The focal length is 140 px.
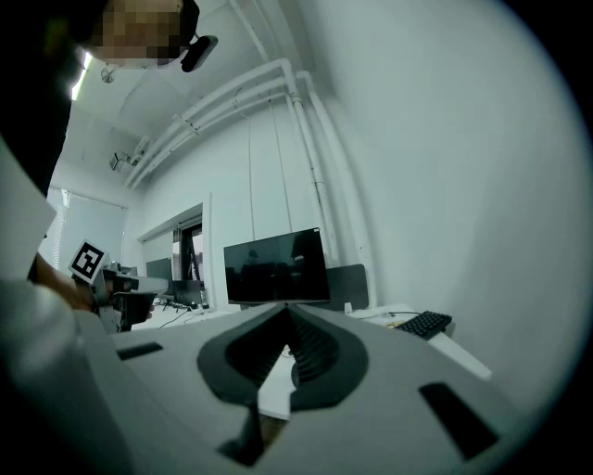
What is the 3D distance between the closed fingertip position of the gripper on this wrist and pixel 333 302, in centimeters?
71.5

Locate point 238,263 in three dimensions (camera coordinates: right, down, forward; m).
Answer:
(-0.320, 0.163, 0.806)

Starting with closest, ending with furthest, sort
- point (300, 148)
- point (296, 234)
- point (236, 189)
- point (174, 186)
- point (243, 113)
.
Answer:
point (296, 234), point (300, 148), point (236, 189), point (243, 113), point (174, 186)

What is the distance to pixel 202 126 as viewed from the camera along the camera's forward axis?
1252mm

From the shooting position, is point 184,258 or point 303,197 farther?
point 184,258

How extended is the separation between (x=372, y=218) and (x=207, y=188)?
1.516 metres

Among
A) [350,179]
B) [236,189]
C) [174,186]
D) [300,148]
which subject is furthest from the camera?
[174,186]

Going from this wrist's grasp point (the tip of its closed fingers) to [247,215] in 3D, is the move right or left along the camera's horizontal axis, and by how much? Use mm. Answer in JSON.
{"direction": "left", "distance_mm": 347}

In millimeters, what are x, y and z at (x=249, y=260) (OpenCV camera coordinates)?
(-242, 134, 782)

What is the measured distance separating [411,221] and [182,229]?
7.509 ft

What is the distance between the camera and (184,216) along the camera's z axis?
4.741 ft

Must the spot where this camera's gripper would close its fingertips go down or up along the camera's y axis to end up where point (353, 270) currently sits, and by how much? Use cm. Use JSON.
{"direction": "down", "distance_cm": 12.4}

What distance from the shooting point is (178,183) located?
1.496m

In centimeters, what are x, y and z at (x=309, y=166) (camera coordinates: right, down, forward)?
(12.5, -48.8, 90.8)

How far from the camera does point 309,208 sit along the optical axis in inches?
37.57

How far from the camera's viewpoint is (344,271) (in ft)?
2.318

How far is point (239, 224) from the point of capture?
43.43 inches

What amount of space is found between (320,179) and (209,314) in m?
1.234

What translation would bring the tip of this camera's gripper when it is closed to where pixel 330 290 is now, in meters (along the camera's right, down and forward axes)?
(0.215, 0.239, 0.611)

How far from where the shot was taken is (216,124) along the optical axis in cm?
132.9

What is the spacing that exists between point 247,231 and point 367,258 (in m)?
0.857

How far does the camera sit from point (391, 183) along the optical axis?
72.7 centimetres

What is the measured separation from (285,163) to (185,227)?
1.487 m

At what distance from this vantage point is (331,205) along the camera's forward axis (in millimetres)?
899

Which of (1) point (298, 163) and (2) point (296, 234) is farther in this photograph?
(1) point (298, 163)

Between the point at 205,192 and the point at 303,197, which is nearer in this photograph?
the point at 303,197

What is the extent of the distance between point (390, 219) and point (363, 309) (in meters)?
0.557
